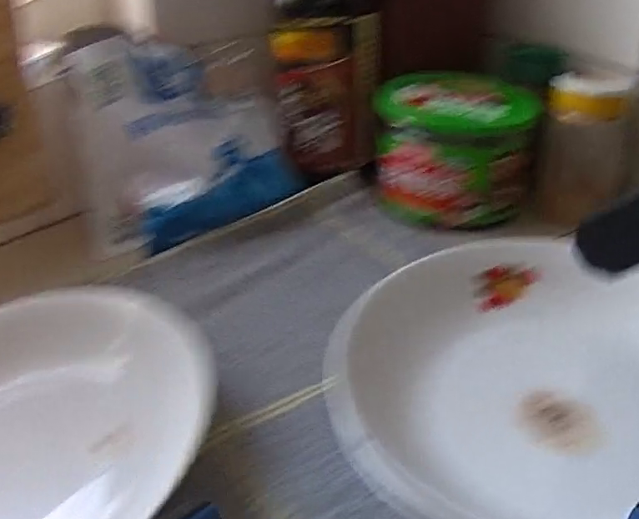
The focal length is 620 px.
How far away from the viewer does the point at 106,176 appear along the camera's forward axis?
400mm

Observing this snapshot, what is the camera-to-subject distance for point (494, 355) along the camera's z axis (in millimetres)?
275

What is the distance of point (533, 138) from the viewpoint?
41.0 centimetres

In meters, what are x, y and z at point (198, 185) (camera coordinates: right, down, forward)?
(-0.076, -0.047, 0.387)

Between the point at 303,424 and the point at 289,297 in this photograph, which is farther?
the point at 289,297

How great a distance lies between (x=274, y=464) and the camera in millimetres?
233

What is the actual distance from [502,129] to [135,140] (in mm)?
228

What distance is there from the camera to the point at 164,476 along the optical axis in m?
0.195

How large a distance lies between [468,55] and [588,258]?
34.7 centimetres

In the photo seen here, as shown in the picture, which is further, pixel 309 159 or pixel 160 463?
pixel 309 159

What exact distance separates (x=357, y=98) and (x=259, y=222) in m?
0.107

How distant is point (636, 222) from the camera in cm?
14.4

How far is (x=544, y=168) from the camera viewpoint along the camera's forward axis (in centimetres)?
40.4

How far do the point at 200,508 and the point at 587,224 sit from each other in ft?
0.396

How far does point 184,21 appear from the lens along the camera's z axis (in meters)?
0.454

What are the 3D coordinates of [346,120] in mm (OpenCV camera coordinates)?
(17, -95, 423)

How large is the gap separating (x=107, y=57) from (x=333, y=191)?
182 mm

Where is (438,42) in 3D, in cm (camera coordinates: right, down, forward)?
(8.4, -16.5, 44.8)

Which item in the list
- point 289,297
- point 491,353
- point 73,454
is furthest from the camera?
point 289,297

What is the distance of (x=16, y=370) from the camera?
28.4cm

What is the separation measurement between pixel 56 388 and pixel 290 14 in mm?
271

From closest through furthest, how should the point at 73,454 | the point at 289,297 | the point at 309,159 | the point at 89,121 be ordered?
the point at 73,454 < the point at 289,297 < the point at 89,121 < the point at 309,159

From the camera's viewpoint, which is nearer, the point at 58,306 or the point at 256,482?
the point at 256,482
